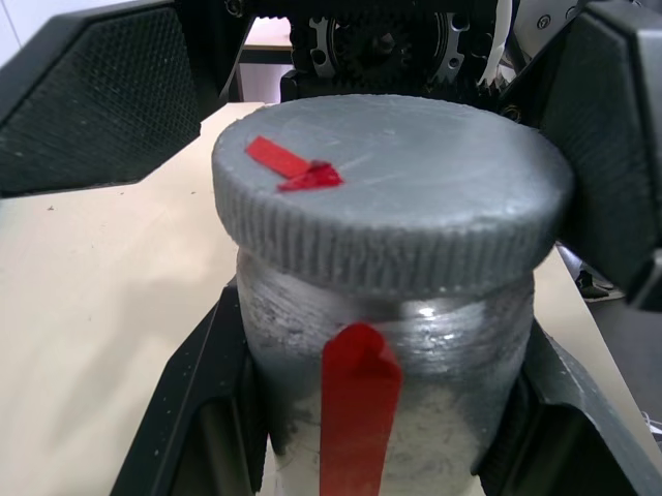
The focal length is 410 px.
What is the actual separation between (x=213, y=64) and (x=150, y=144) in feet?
0.096

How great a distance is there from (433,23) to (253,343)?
0.097 meters

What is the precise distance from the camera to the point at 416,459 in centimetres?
6.1

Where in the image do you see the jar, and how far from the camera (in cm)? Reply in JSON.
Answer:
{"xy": [393, 414], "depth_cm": 5.7}

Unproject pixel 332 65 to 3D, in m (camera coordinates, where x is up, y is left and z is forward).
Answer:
(0.055, -0.001, 0.121)

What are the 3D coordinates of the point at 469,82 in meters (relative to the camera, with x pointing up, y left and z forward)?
(0.048, -0.039, 0.115)

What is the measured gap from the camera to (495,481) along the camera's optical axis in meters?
0.065

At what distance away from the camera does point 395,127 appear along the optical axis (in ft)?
0.209

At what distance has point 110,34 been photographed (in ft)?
0.196

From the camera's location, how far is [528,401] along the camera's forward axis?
60 mm

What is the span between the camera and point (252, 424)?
66 millimetres

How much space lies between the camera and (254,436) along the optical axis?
2.66 inches

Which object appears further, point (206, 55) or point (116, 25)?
point (206, 55)

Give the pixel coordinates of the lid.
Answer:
[397, 202]

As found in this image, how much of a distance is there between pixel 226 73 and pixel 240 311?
5.7 cm

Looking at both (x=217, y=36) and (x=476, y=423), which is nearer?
(x=476, y=423)

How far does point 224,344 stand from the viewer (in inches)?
2.54

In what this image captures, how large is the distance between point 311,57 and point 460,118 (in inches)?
2.79

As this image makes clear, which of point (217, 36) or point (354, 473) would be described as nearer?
point (354, 473)
